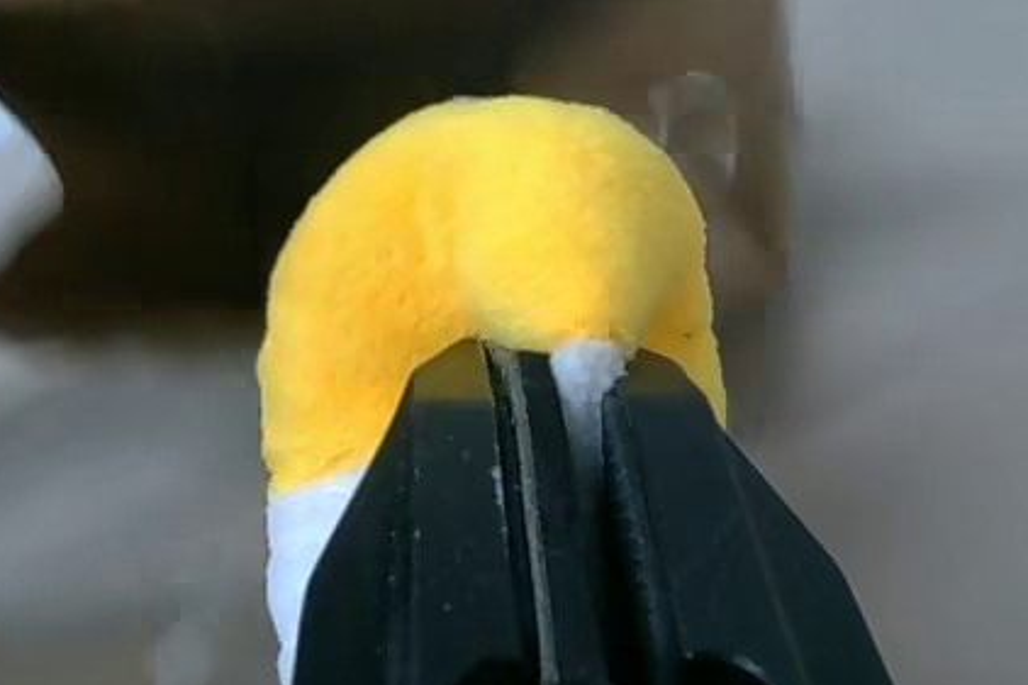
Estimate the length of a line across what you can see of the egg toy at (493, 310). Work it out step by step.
Physical span ≈ 5.5 cm
Endpoints: (264, 452), (689, 189)
Span in pixels = √((689 − 264)² + (452 − 189)²) = 500 px
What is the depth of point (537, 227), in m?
0.094
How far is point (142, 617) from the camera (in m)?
0.265
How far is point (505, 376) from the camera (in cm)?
8.4
